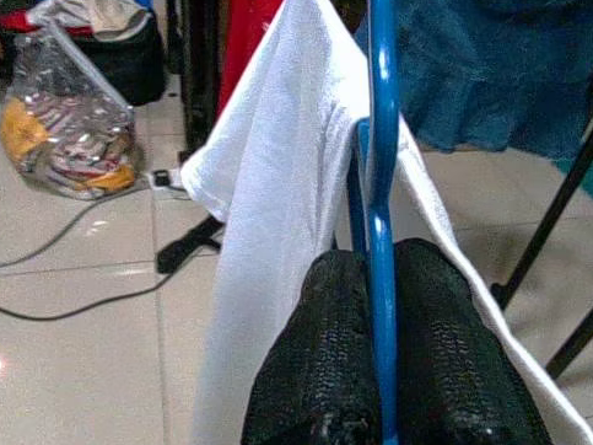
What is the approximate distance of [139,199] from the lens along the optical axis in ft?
3.81

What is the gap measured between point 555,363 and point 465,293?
0.90 meters

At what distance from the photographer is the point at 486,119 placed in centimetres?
72.9

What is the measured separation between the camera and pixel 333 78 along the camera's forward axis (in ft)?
0.43

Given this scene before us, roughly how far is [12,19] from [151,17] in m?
0.35

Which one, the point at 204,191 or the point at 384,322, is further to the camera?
the point at 204,191

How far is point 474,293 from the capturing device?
8.6 cm

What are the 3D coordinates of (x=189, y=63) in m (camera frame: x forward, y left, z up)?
(1.113, 0.238, 0.356)

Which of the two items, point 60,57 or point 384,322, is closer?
point 384,322

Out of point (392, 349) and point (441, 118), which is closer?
point (392, 349)

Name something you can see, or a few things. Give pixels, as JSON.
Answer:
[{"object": "blue hanger", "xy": [381, 111]}]

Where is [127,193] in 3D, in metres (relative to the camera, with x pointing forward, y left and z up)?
(1.174, 0.393, 0.068)

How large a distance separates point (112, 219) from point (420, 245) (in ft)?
3.63

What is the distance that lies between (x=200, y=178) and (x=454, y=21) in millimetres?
475

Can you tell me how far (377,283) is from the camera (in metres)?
0.08

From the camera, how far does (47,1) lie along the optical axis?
1.38m

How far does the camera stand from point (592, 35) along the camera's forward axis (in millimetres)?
636

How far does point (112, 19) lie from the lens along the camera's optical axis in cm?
137.2
